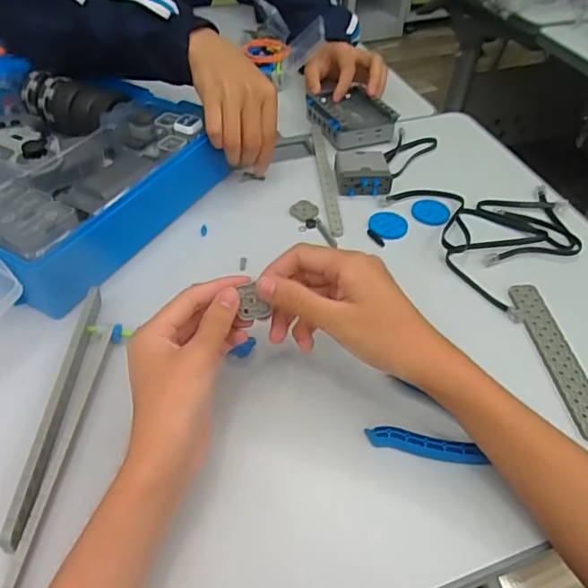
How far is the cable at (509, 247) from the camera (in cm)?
53.2
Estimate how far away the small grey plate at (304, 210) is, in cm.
54.3
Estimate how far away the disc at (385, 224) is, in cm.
53.1
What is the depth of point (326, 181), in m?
0.579
